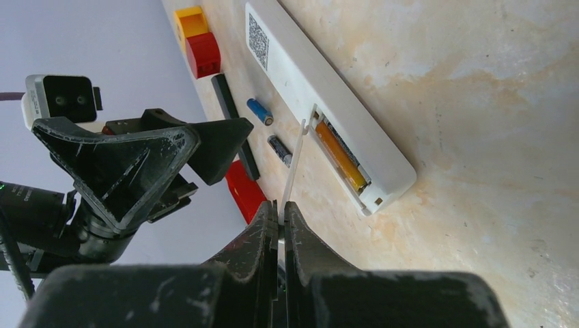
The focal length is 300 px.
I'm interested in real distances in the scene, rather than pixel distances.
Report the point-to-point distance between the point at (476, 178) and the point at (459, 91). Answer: 34 millimeters
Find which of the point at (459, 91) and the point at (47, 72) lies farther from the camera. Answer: the point at (47, 72)
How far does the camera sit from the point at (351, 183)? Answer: 157 millimeters
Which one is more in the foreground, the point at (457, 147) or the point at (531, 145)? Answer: the point at (531, 145)
